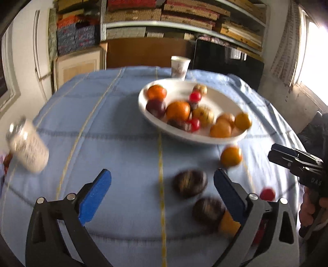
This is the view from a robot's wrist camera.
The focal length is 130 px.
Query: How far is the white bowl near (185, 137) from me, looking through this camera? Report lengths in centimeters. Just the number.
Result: 18.2
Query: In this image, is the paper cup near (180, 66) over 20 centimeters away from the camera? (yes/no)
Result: Yes.
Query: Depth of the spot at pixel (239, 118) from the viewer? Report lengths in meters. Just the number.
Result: 0.199
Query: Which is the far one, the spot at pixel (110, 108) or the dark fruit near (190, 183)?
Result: spot at pixel (110, 108)
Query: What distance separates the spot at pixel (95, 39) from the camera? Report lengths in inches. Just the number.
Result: 34.5
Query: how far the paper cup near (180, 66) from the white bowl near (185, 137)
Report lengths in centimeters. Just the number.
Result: 33.3
